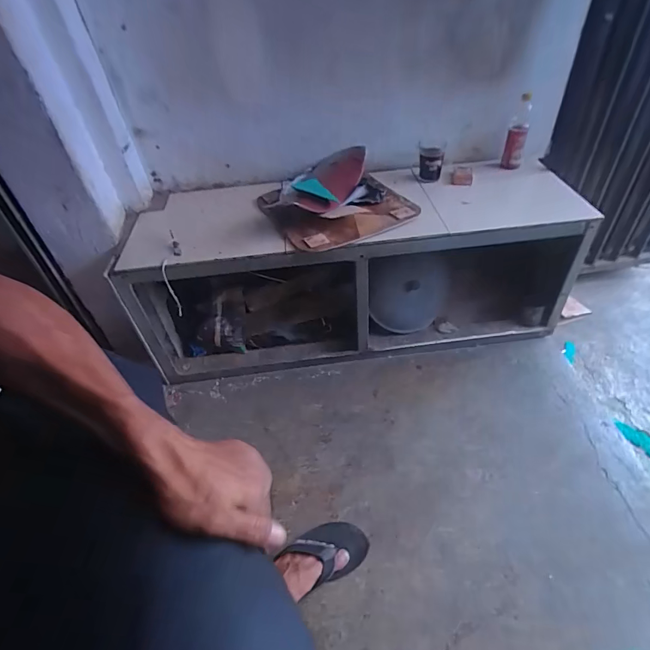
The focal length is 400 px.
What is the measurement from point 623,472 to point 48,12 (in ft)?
5.037

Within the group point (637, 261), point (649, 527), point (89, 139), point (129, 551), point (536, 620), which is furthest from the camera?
point (637, 261)

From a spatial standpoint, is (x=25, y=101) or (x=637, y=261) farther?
(x=637, y=261)

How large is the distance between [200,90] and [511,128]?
2.839 feet

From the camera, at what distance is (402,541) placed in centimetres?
81.0

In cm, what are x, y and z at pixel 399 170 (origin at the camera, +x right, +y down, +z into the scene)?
(22.4, -45.1, 122.2)

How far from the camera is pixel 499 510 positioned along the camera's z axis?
84.0cm

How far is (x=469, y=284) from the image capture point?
3.732 feet

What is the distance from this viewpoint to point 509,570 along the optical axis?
75.2 centimetres

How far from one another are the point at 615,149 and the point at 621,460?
1187mm

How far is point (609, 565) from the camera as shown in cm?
74.2

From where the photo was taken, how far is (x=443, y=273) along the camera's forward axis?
1110 millimetres

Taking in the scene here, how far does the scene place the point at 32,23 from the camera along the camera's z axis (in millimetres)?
830

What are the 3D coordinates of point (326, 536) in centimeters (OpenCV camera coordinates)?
(0.3, 45.7, 82.1)

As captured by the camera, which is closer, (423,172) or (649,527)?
(649,527)

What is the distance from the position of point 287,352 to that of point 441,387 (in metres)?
0.468

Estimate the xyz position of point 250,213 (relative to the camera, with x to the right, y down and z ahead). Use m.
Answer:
(-0.195, -0.294, 1.124)

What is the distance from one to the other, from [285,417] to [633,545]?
84.8 cm

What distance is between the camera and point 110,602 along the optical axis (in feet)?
1.072

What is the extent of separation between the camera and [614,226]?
158.7 cm

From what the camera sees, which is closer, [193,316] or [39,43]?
[39,43]

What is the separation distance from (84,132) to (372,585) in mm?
1161

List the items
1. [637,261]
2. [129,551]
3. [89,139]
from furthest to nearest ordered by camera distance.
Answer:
[637,261], [89,139], [129,551]
